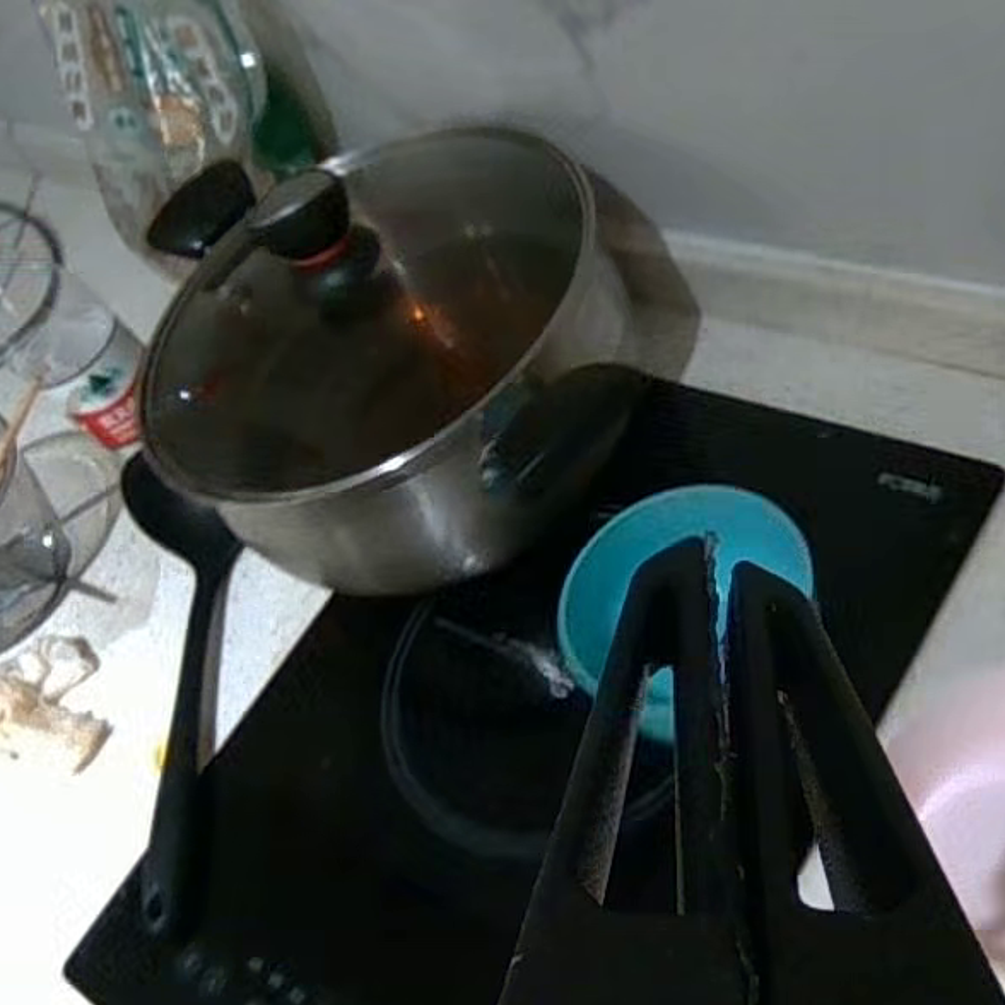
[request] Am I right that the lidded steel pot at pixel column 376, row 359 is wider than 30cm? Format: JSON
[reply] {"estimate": false}
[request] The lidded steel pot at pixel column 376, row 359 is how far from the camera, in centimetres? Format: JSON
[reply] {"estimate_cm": 57.4}
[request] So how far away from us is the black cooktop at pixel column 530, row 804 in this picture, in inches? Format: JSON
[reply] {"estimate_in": 20.0}
